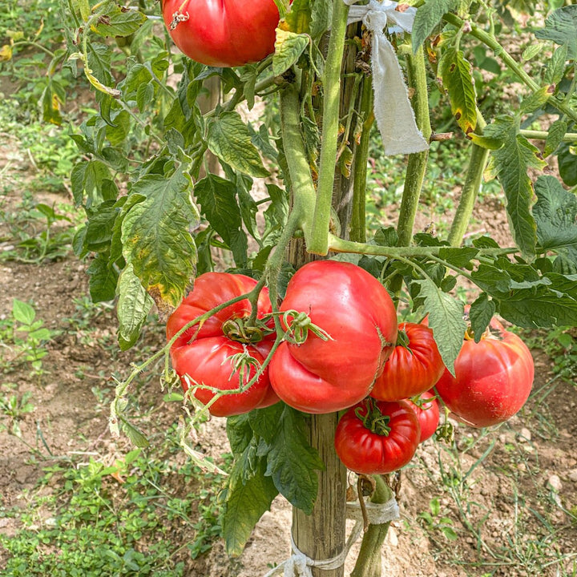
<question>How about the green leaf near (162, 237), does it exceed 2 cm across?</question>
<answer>Yes</answer>
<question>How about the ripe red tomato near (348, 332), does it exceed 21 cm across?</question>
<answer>No</answer>
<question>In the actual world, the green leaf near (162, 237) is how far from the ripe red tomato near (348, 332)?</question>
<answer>I get 13.7 cm.</answer>
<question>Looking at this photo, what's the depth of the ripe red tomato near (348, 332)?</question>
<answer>66.1 cm.</answer>
